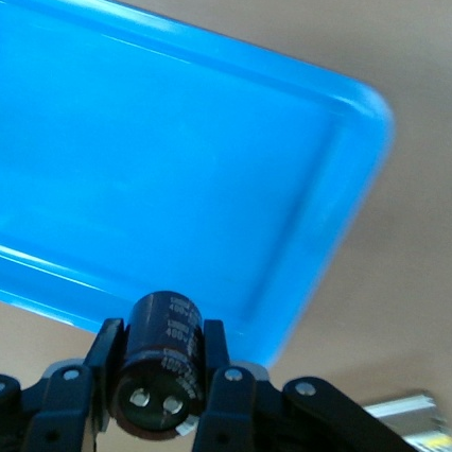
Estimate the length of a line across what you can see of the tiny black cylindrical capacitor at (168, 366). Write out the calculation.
Real size ≈ 2.5 cm
Edge pixels: (123, 359), (203, 372)
Size in the image = √((203 - 123)² + (372 - 359)²) = 81 px
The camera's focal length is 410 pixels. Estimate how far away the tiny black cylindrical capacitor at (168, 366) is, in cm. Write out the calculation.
Distance = focal length · real size / size in the image = 410 · 2.5 / 81 = 12.7 cm
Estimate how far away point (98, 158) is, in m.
0.327
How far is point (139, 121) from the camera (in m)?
0.310
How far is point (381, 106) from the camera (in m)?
0.255
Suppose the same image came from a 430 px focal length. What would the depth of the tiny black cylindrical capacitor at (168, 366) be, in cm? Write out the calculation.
Distance = focal length · real size / size in the image = 430 · 2.5 / 81 = 13.3 cm
